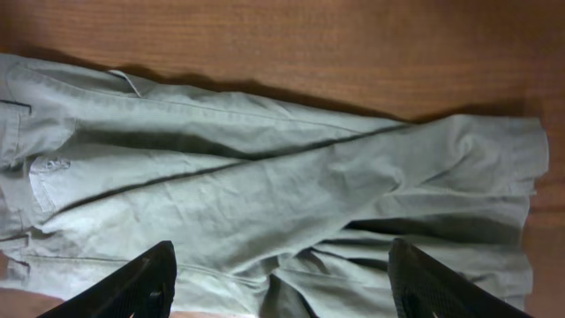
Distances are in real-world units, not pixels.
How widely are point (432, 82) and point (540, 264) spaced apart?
0.642ft

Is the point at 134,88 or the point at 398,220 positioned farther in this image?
the point at 134,88

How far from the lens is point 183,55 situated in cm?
28.3

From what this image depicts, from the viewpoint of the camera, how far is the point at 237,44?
271mm

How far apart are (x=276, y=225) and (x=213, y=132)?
0.371ft

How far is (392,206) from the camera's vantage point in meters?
0.273

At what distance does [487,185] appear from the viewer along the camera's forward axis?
0.250 metres

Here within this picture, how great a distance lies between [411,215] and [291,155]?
0.127 meters

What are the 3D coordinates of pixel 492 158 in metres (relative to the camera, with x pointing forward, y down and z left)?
(0.244, 0.001, -0.183)

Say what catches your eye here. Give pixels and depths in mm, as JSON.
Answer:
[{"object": "shorts", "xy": [282, 185], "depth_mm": 276}]

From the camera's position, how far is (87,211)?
0.956 ft

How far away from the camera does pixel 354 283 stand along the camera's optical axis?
0.277 m

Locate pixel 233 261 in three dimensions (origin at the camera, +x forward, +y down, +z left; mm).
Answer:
(284, 103, 46)

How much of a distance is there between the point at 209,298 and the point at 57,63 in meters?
0.306

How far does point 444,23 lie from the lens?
23.6cm

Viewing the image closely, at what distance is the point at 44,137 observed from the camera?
0.331 metres

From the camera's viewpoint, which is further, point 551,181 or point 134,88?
point 134,88
